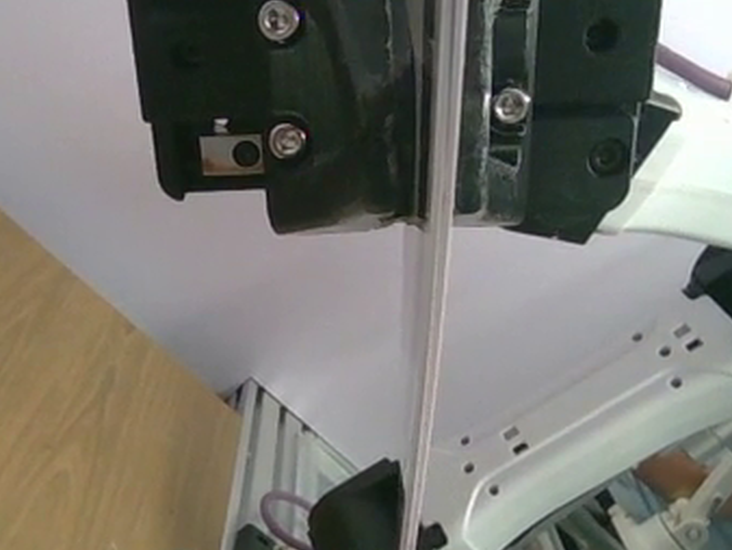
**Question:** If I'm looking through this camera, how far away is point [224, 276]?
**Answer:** 0.745 m.

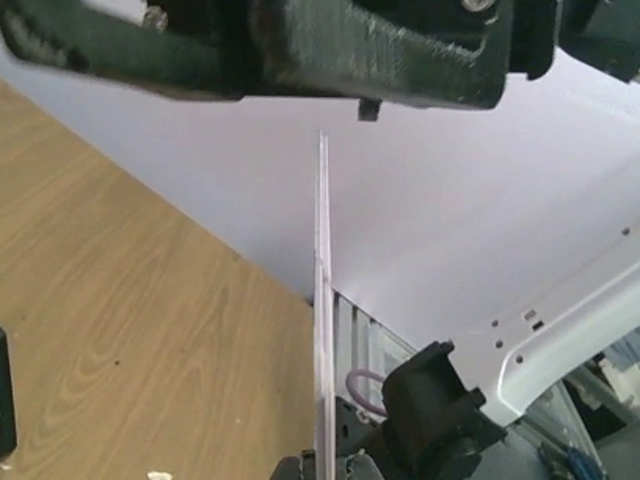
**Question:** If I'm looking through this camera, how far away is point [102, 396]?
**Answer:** 0.413 m.

